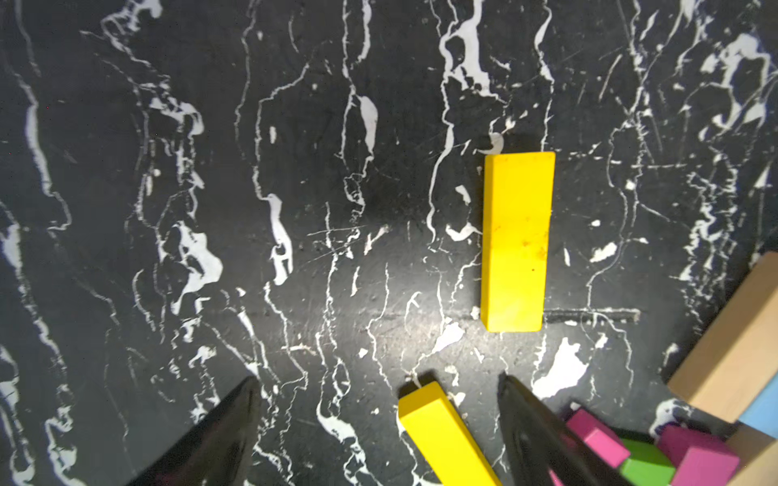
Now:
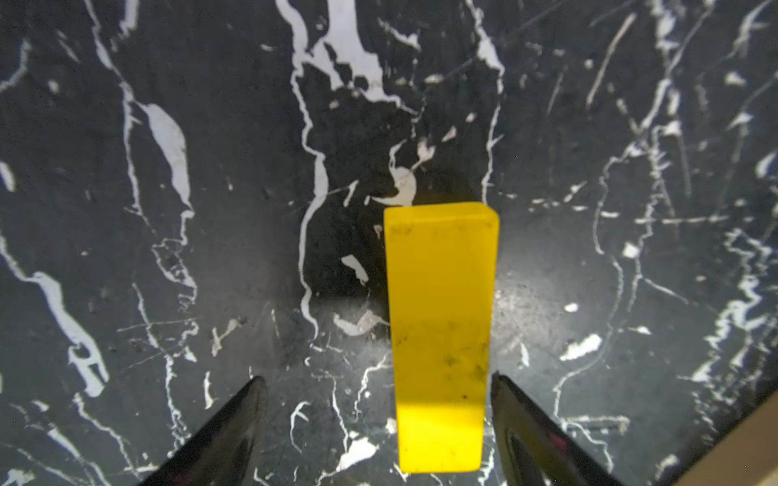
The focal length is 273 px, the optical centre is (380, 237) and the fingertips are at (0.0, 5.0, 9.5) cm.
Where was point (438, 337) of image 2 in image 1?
[519, 226]
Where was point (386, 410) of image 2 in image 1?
[473, 300]
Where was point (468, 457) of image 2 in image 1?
[533, 319]
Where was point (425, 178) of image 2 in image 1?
[508, 139]
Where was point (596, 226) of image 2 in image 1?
[608, 169]
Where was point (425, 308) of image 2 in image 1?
[512, 207]
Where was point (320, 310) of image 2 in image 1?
[438, 222]
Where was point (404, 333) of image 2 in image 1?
[498, 223]
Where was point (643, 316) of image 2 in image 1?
[642, 230]
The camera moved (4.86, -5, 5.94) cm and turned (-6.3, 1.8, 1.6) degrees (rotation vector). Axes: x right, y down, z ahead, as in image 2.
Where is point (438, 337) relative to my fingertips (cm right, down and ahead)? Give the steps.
Match in image 1: (519, 226)
Lens distortion: small
Corrected for the turn = (519, 226) rotated by (6.3, -1.8, -1.6) degrees = (509, 192)
Parallax in y = 192 - 337 = -145 px
Pixels from centre = 192 - 237 = -45 px
Depth = (focal length * move down - pixels from centre * move ahead) / parallax = (273 * (-5) - (-45) * 5.94) / (-145) = (-1365 - (-267.3)) / (-145) = -1097.7 / (-145) = 7.6 cm
Right of the camera ≈ 1.6 cm
Down from the camera ≈ 2.6 cm
From the fingertips = (right, down, depth) - fingertips = (1.6, 2.6, 7.6) - (0.0, 5.0, 9.5) = (1.6, -2.4, -1.9) cm
Is that point where the fingertips would close? no
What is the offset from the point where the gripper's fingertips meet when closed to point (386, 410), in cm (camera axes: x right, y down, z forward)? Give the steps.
Match in image 1: (473, 300)
Lens distortion: small
Corrected for the turn = (473, 300) rotated by (6.3, -1.8, -1.6) degrees = (463, 266)
Parallax in y = 266 - 410 = -144 px
Pixels from centre = 266 - 237 = 29 px
Depth = (focal length * move down - pixels from centre * move ahead) / parallax = (273 * (-5) - 29 * 5.94) / (-144) = (-1365 - 172.26) / (-144) = -1537.26 / (-144) = 10.7 cm
Right of the camera ≈ 0.2 cm
Down from the camera ≈ 6.4 cm
From the fingertips = (right, down, depth) - fingertips = (0.2, 6.4, 10.7) - (0.0, 5.0, 9.5) = (0.2, 1.4, 1.2) cm
Is that point where the fingertips would close? maybe
